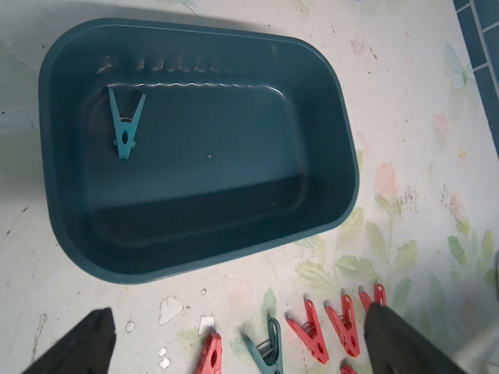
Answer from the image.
[INFO] the red clothespin near (310, 336) lateral offset from the fingertips: 7.1 centimetres to the right
[INFO] the light-blue clothespin near (125, 124) separation from fingertips: 17.9 centimetres
[INFO] the red clothespin near (310, 336) axial distance ahead of gripper: 10.2 centimetres
